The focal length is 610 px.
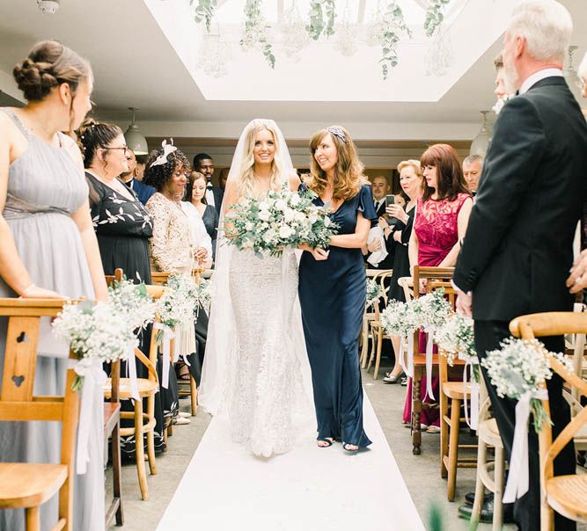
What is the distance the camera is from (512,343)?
1.68 m

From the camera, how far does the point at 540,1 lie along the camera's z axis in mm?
2008

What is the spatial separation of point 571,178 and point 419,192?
3.34 meters

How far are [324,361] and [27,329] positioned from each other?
89.7 inches

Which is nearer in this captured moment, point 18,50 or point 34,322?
point 34,322

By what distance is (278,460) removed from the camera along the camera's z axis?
3621 mm

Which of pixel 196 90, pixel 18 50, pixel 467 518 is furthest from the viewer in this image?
pixel 196 90

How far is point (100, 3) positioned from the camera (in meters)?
4.97

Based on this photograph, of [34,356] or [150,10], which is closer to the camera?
[34,356]

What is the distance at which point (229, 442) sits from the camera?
394cm

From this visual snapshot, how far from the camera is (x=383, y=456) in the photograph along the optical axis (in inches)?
146

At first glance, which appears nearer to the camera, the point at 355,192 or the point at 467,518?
the point at 467,518

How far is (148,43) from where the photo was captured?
5.98m

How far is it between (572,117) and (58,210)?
1794 millimetres

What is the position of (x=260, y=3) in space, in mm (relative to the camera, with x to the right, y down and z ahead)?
(-248, -1947, 4488)

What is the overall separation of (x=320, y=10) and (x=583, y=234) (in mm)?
2587

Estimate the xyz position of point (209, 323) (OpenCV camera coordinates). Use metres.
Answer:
(-0.65, 0.45, 4.63)

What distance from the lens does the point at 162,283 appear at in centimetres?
387

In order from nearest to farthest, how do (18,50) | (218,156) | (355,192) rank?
1. (355,192)
2. (18,50)
3. (218,156)

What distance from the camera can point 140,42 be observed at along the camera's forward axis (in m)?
5.96

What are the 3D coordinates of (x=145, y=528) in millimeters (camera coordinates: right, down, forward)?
(-668, 1190, 2734)

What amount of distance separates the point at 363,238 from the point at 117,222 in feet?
4.88

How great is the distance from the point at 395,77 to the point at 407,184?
3447 mm
